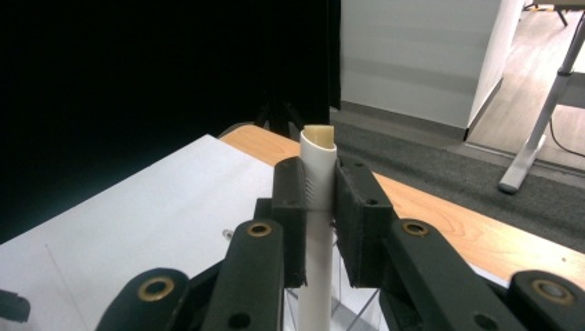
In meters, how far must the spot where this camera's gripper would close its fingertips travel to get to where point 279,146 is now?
0.45

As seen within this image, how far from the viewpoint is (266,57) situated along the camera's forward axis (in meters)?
1.28

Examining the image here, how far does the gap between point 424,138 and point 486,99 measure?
492 mm

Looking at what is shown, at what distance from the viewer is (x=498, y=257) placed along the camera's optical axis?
1.095ft

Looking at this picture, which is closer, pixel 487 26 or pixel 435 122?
pixel 487 26

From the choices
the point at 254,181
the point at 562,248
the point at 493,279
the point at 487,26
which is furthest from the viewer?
the point at 487,26

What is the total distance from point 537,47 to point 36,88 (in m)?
3.28

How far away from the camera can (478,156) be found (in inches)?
56.32

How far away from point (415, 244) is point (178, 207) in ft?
1.36

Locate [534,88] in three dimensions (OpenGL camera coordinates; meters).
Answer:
(1.562, 0.490, -1.915)

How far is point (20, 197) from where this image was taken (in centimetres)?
71.0

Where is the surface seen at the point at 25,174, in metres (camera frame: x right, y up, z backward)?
(-0.632, -0.023, -0.706)

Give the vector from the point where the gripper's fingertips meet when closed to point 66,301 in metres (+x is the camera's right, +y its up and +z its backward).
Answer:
(-0.254, -0.142, -0.212)

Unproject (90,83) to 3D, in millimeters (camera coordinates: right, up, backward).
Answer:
(-516, 209, -762)

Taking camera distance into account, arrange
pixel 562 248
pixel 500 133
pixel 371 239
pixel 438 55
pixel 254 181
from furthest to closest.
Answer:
pixel 500 133 → pixel 438 55 → pixel 254 181 → pixel 562 248 → pixel 371 239

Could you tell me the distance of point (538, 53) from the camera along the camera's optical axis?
93.77 inches

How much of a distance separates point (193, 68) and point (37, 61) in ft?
1.42

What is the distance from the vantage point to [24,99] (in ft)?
2.18

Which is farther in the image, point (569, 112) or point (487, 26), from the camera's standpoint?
point (569, 112)

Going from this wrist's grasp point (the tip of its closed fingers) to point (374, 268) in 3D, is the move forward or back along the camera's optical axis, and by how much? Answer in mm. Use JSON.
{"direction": "back", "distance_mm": 37}

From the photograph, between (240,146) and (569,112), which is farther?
(569,112)

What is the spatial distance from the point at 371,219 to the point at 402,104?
1731mm

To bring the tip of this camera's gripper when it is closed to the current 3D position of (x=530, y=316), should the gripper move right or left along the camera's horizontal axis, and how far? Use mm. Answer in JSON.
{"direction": "right", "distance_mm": 33}

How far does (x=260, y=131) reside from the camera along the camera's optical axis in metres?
0.61

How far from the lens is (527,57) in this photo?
7.660 ft

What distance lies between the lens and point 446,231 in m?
0.37

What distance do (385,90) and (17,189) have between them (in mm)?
1605
